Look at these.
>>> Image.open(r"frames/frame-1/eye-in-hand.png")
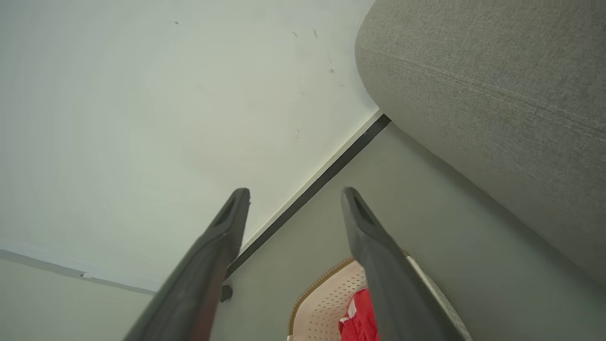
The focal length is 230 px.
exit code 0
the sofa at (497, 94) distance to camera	19.0 cm
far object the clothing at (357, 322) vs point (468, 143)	the clothing at (357, 322)
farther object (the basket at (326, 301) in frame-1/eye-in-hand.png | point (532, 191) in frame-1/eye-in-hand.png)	the basket at (326, 301) in frame-1/eye-in-hand.png
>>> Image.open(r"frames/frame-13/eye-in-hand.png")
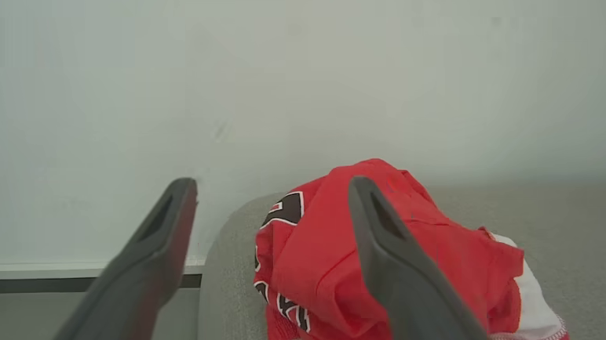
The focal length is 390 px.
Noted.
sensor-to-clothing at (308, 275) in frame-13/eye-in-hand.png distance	22.7 cm
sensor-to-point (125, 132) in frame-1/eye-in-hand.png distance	57.5 cm
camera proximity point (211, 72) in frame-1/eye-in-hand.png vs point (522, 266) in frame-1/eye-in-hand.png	point (522, 266) in frame-1/eye-in-hand.png
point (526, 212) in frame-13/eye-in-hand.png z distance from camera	47.3 cm
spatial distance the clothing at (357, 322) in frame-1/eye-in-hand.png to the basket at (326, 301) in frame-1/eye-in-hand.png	8.6 cm
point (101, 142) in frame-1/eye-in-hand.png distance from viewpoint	57.5 cm
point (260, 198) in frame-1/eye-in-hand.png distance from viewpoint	79.1 cm
